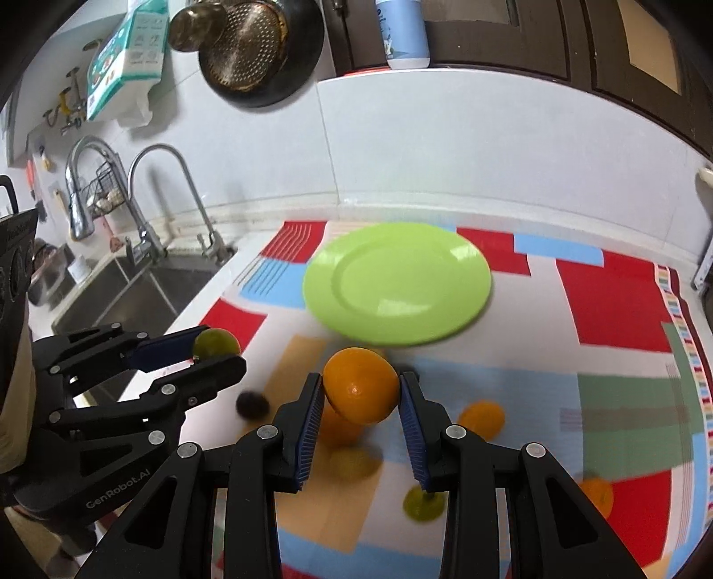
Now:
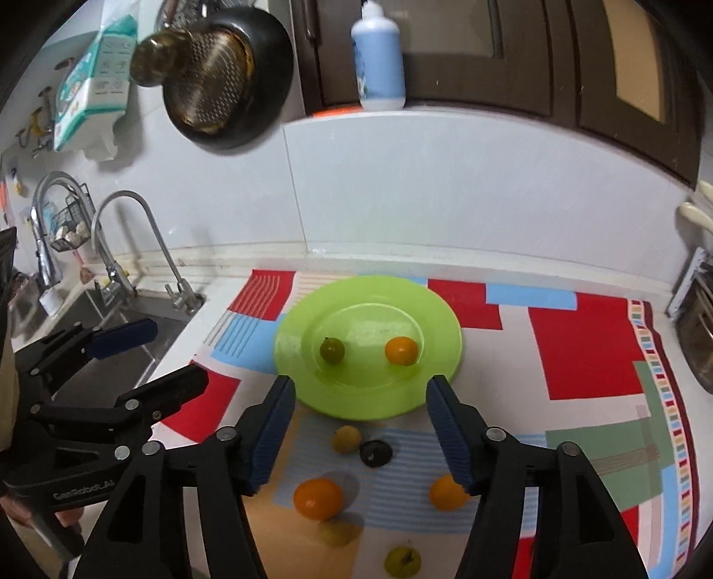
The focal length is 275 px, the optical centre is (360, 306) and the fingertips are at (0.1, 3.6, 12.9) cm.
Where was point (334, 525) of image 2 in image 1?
[351, 451]
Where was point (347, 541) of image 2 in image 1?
[365, 475]
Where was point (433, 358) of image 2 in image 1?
[462, 295]
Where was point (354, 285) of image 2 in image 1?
[384, 232]
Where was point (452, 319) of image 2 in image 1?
[481, 260]
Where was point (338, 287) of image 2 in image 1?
[368, 234]
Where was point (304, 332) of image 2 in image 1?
[333, 274]
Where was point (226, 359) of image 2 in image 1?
[253, 297]
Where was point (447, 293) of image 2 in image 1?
[476, 240]
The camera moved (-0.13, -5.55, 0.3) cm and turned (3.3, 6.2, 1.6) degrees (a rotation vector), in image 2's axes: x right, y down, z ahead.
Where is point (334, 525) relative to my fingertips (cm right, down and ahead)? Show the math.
In image 1: (351, 451)
Lens distortion: too large to triangulate
Estimated depth: about 15.8 cm
Right of the camera: about -2.0 cm
Down from the camera: about 16.6 cm
Offset = (right, down, depth) - fingertips = (-2.0, 16.6, 15.8) - (0.1, 3.6, 12.9) = (-2.1, 13.0, 2.9) cm
Between the fingers? no
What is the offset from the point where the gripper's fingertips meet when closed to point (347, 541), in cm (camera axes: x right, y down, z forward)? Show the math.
In image 1: (365, 475)
Lens distortion: too large to triangulate
Estimated depth: about 15.1 cm
Right of the camera: about -1.0 cm
Down from the camera: about 17.9 cm
Offset = (right, down, depth) - fingertips = (-1.0, 17.9, 15.1) - (0.1, 3.6, 12.9) = (-1.1, 14.3, 2.2) cm
Between the fingers? no
